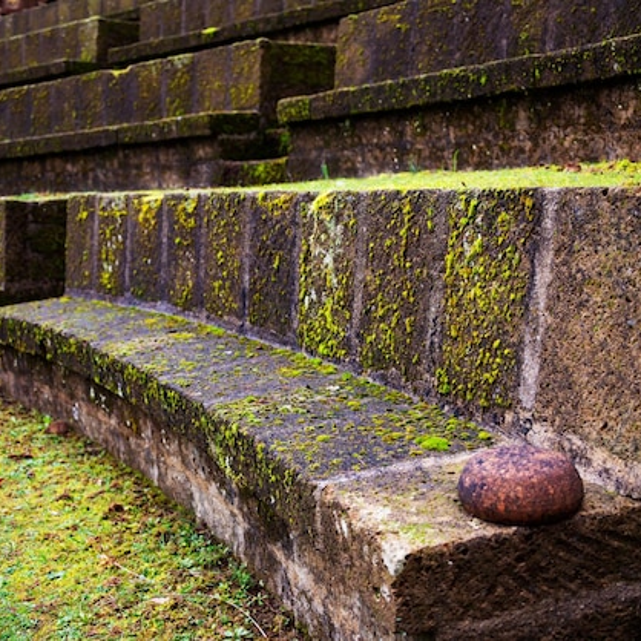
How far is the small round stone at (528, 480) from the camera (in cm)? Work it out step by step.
Endpoints: (457, 485), (584, 485)
Physical size ≈ 21.7 cm
Size in pixels = 584 - 457 = 127 px
Focal length ≈ 830 px
Distance from the camera = focal length · physical size / size in pixels = 830 · 21.7 / 127 = 141.8 cm
